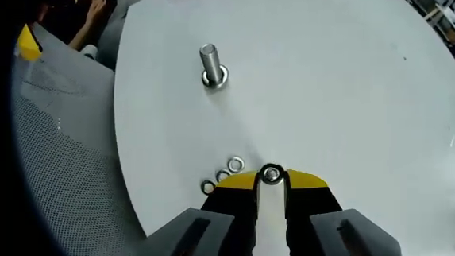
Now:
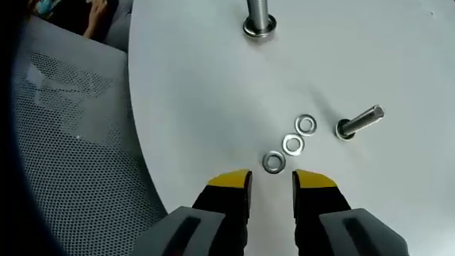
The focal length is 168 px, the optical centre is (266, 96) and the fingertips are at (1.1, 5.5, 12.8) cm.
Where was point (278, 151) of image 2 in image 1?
[213, 180]
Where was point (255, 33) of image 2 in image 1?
[210, 84]
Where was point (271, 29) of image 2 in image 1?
[223, 82]
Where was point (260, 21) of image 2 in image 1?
[214, 75]
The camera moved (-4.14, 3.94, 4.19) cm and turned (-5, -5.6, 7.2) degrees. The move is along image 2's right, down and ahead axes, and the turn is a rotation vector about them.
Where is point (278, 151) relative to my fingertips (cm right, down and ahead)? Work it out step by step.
Same point in image 1: (213, 180)
Lens distortion: too large to triangulate
Estimated depth ≈ 13.6 cm
Right of the camera ≈ 1.0 cm
Down from the camera ≈ 4.7 cm
From the fingertips = (right, down, depth) - fingertips = (1.0, 4.7, 13.6) - (1.1, 5.5, 12.8) = (-0.1, -0.8, 0.8) cm
If I closed now, would that point be between the fingertips? maybe
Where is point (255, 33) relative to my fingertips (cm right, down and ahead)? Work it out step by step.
Same point in image 1: (210, 84)
Lens distortion: small
With the camera's turn undone = (210, 84) rotated by (5, 5.6, -7.2) degrees = (225, 76)
Shift in y = 76 - 33 = 43 px
Pixels from centre = 76 - 96 = -20 px
Depth = (focal length × move down - pixels from centre × move ahead) / shift = (168 × 3.94 - (-20) × 4.19) / 43 = (661.92 - (-83.8)) / 43 = 745.72 / 43 = 17.3 cm
Right of the camera ≈ -1.2 cm
Down from the camera ≈ -6.8 cm
From the fingertips = (right, down, depth) - fingertips = (-1.2, -6.8, 17.3) - (1.1, 5.5, 12.8) = (-2.3, -12.3, 4.5) cm
If I closed now, would that point be between the fingertips? no
